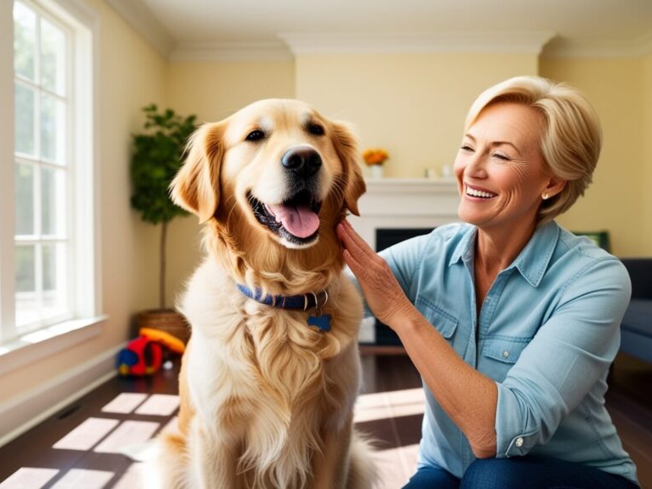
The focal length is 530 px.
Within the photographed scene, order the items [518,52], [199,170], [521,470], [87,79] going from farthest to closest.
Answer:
[518,52]
[87,79]
[199,170]
[521,470]

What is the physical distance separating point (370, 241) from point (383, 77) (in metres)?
1.55

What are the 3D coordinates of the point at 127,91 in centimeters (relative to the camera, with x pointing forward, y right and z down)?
(420, -157, -121)

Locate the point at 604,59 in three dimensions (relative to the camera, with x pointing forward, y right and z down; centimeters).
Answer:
(536, 276, -184)

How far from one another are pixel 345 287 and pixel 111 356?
286cm

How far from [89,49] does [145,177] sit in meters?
1.05

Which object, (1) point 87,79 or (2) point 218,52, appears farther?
(2) point 218,52

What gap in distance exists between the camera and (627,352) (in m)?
3.70

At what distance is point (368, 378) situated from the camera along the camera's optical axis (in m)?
3.63

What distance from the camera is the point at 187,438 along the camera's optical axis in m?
1.38

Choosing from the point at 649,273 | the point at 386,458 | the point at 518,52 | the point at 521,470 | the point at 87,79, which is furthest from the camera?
the point at 518,52

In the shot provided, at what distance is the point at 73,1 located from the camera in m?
3.17

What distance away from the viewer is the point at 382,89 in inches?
198

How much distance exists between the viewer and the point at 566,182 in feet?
4.24

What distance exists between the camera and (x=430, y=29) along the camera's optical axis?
477 cm

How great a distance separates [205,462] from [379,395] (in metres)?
2.13

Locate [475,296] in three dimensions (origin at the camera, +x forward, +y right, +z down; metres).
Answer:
(1.31, 0.36, 0.13)

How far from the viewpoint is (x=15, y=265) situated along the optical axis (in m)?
2.60

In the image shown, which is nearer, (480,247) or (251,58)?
(480,247)

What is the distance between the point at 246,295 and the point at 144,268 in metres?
3.73

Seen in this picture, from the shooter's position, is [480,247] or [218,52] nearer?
[480,247]

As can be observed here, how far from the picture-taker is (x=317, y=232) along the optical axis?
121 cm

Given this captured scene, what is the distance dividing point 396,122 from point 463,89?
0.68 m
